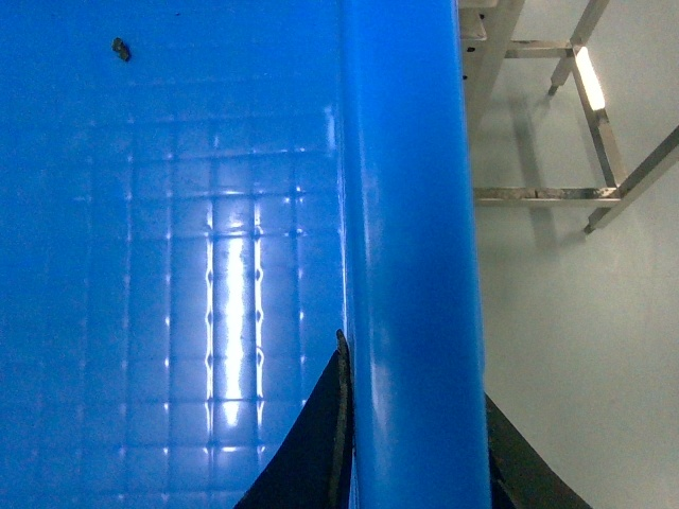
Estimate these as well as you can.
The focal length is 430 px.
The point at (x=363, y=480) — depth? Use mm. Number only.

65

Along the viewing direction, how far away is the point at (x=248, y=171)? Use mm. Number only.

219

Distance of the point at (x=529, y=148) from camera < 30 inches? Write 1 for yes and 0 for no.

0

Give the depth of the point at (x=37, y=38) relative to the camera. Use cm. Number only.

24.2

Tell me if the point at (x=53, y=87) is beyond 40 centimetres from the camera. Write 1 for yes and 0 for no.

0

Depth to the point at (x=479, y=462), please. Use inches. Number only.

2.4

